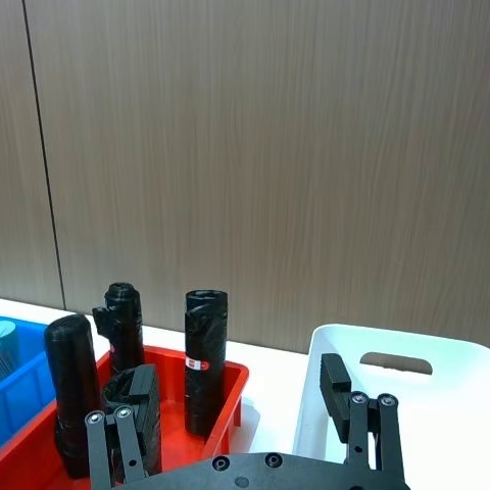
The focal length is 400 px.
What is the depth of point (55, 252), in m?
0.708
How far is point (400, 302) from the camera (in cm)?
54.5
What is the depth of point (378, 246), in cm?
53.2
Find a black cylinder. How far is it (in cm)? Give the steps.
Location: (205, 316)
Edge pixels: (206, 290), (206, 436)
Size in the image = 436 − 290 = 146 px
True size ≈ 16.3 cm
Distance from the camera = focal length × true size ÷ size in the image = 400 × 16.3 ÷ 146 = 44.7 cm
